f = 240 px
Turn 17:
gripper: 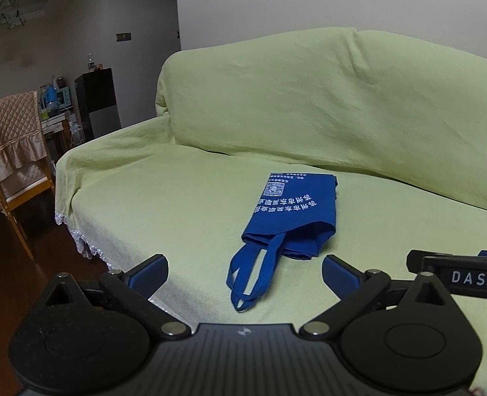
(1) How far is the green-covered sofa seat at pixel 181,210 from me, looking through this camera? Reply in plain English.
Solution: Measured from the camera, the green-covered sofa seat at pixel 181,210 is 26.0 inches away.
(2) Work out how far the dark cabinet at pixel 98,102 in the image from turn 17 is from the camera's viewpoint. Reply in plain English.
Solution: By my estimate, the dark cabinet at pixel 98,102 in the image from turn 17 is 80.8 inches from the camera.
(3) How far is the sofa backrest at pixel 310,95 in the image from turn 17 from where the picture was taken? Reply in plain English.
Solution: The sofa backrest at pixel 310,95 in the image from turn 17 sits 28.1 inches from the camera.
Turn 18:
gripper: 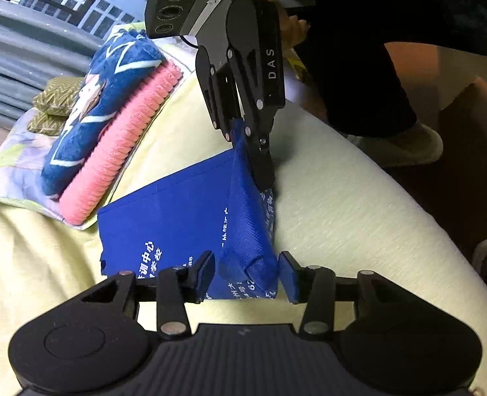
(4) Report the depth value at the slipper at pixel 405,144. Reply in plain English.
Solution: The camera is separated from the slipper at pixel 405,144 by 17.9 inches.
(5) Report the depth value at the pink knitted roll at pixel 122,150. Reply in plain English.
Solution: The pink knitted roll at pixel 122,150 is at a depth of 20.8 inches.
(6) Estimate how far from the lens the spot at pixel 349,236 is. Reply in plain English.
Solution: In camera coordinates, the spot at pixel 349,236 has a depth of 8.0 inches.
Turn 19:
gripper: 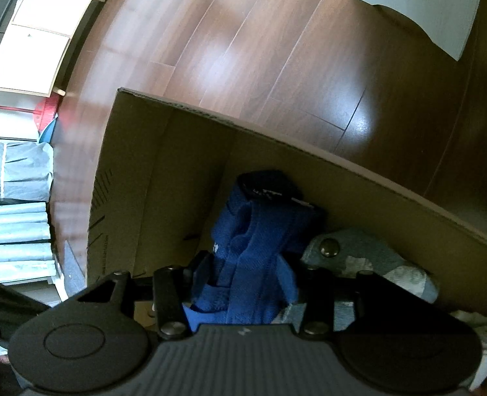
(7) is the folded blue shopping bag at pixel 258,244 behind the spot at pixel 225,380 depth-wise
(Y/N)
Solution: Y.
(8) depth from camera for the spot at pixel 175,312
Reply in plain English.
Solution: The distance between the camera and the spot at pixel 175,312 comes out to 2.9 inches.
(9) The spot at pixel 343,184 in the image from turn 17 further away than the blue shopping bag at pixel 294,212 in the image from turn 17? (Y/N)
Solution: Y.
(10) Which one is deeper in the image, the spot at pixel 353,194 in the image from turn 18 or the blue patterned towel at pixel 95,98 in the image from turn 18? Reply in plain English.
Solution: Between the blue patterned towel at pixel 95,98 in the image from turn 18 and the spot at pixel 353,194 in the image from turn 18, the greater distance from the camera belongs to the blue patterned towel at pixel 95,98 in the image from turn 18.
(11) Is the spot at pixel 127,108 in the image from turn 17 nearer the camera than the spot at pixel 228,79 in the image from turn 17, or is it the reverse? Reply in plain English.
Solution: Measured from the camera, the closer of the spot at pixel 127,108 in the image from turn 17 and the spot at pixel 228,79 in the image from turn 17 is the spot at pixel 228,79 in the image from turn 17.
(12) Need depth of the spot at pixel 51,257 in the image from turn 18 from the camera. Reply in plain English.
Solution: Looking through the camera, the spot at pixel 51,257 in the image from turn 18 is about 14.6 inches away.
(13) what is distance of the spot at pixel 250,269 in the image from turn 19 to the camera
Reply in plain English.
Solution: From the lens, the spot at pixel 250,269 in the image from turn 19 is about 5.4 inches away.
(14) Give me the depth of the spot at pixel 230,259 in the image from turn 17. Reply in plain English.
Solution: Seen from the camera, the spot at pixel 230,259 in the image from turn 17 lies at a depth of 18.9 inches.
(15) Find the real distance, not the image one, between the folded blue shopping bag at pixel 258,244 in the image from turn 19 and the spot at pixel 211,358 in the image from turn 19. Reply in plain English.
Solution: The distance of the folded blue shopping bag at pixel 258,244 in the image from turn 19 from the spot at pixel 211,358 in the image from turn 19 is about 3.4 inches.
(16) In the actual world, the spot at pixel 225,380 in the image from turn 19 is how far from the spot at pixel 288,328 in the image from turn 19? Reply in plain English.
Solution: Going straight from the spot at pixel 225,380 in the image from turn 19 to the spot at pixel 288,328 in the image from turn 19 covers 1.0 inches.
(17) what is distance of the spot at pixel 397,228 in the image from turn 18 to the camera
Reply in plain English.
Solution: The estimated depth of the spot at pixel 397,228 in the image from turn 18 from the camera is 7.2 inches.
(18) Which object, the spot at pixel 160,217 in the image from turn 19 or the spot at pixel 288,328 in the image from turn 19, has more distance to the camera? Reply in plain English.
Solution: Between the spot at pixel 288,328 in the image from turn 19 and the spot at pixel 160,217 in the image from turn 19, the one that lies farther from the camera is the spot at pixel 160,217 in the image from turn 19.
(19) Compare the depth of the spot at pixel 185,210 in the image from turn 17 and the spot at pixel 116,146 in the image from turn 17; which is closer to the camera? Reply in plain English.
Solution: Between the spot at pixel 185,210 in the image from turn 17 and the spot at pixel 116,146 in the image from turn 17, the one more in the foreground is the spot at pixel 185,210 in the image from turn 17.
